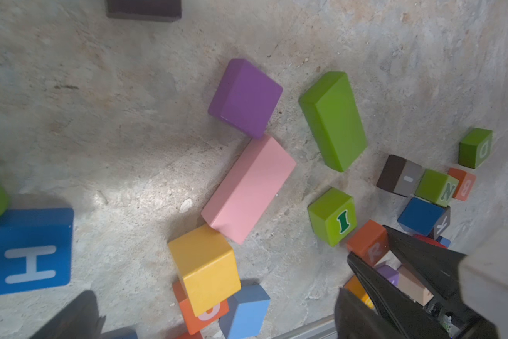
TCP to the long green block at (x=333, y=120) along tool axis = 0.091 metres.
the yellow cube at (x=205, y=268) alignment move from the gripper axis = 0.007 metres left, then 0.021 metres down.
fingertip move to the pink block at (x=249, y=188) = 0.018 metres right, then 0.003 metres up, then 0.061 metres forward.
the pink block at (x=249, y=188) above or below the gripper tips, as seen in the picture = Above.
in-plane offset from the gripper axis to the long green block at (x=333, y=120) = 0.073 metres right, then 0.031 metres up.
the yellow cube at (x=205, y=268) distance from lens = 0.132 metres.
